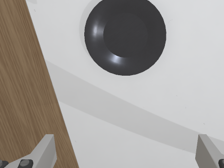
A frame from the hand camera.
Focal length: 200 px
camera-to-plate near <125, 34> distance: 408 mm
point-to-point distance pixel <140, 33>–the plate near <125, 34>: 31 mm
depth to pixel <157, 109>: 472 mm
pixel <207, 49> observed depth: 406 mm
pixel <140, 33> depth (from camera): 404 mm
viewer distance to pixel <153, 6>: 367 mm
pixel <198, 81> depth value: 434 mm
pixel <205, 21> observed depth: 384 mm
